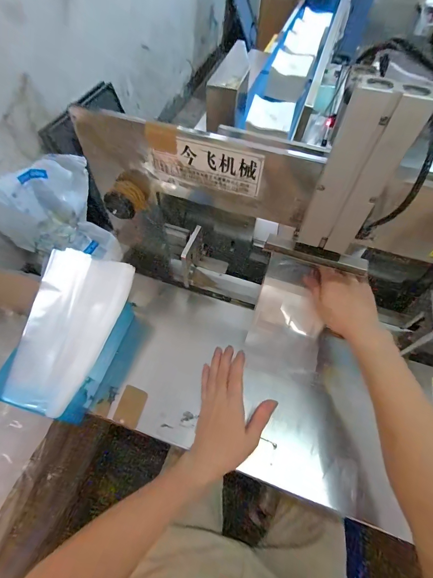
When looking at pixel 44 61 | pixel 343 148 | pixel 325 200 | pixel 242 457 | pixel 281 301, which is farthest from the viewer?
pixel 44 61

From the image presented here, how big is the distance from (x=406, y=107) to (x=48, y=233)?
1.257 metres

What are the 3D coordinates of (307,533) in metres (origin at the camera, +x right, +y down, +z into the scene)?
(0.167, 0.447, 0.523)

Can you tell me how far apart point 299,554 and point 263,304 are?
452mm

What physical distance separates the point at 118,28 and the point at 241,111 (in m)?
1.271

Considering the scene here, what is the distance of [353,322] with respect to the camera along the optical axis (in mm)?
392

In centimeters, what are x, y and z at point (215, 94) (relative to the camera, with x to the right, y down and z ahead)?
(-0.1, -48.3, 70.9)

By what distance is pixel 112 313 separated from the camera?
43.4cm

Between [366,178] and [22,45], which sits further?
[22,45]

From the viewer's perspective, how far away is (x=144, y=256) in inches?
21.57

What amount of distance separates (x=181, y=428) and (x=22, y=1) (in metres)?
1.495

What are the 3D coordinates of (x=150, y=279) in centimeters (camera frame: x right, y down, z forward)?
(-13.0, -1.8, 55.9)

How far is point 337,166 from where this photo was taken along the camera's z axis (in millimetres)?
284

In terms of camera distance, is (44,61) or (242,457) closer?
(242,457)

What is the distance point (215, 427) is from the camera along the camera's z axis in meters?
0.398

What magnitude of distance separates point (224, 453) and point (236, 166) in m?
0.371

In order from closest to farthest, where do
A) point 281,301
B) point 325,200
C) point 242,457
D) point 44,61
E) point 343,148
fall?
point 343,148, point 325,200, point 242,457, point 281,301, point 44,61

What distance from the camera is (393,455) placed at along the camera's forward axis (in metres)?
0.329

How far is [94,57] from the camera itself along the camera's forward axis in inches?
54.83

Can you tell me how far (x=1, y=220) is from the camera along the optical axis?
3.498ft

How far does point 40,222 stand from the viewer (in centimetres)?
113.7

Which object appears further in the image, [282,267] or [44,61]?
[44,61]

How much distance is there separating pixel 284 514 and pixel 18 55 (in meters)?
1.616
